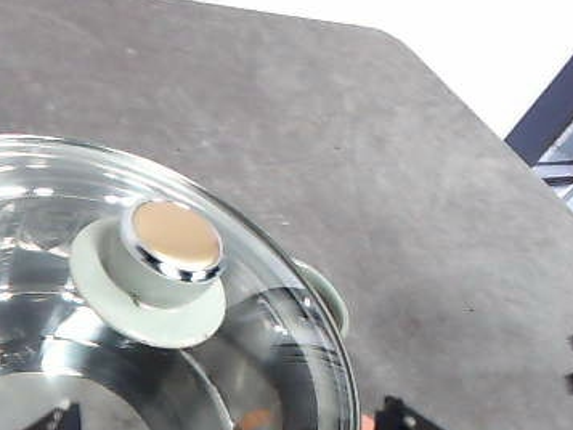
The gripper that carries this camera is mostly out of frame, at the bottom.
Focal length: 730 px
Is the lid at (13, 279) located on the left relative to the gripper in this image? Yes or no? Yes.
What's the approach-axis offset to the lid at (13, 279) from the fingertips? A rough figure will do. Around 25 centimeters forward.
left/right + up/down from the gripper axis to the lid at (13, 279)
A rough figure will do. It's 12 centimeters left and 7 centimeters down in the gripper's frame.
